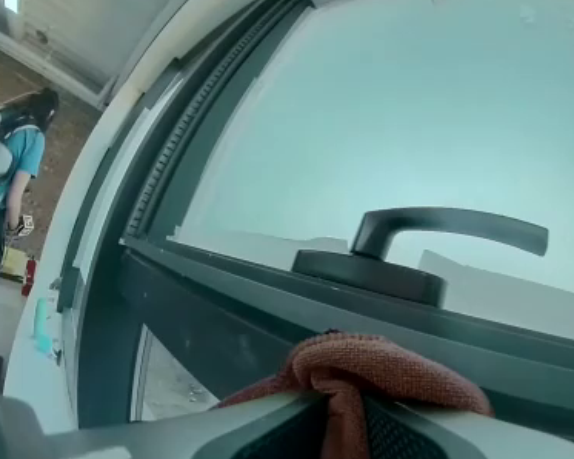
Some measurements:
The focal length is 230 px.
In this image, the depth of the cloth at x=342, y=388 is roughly 0.08 meters.
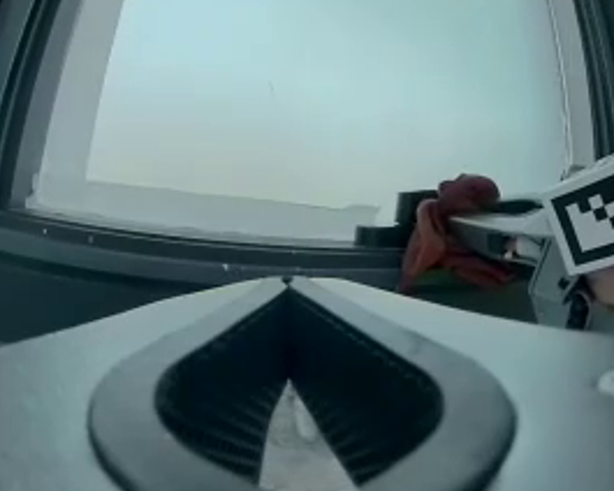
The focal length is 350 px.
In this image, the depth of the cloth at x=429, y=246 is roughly 0.34 meters.
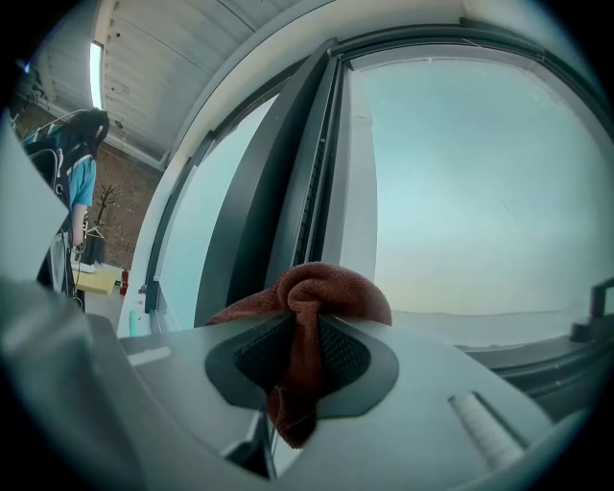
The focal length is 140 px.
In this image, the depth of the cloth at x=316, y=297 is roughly 0.10 meters.
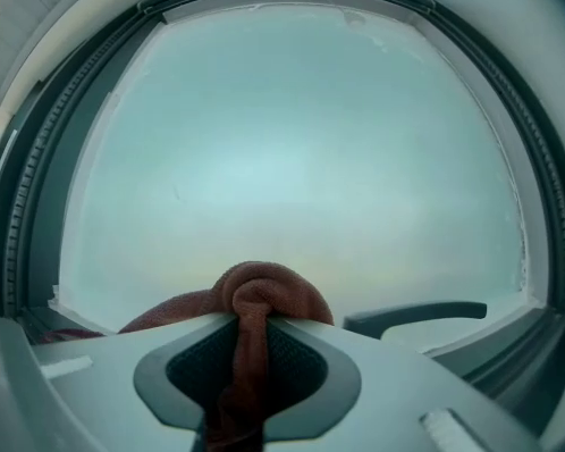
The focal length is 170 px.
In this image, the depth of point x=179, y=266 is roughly 0.13 meters.
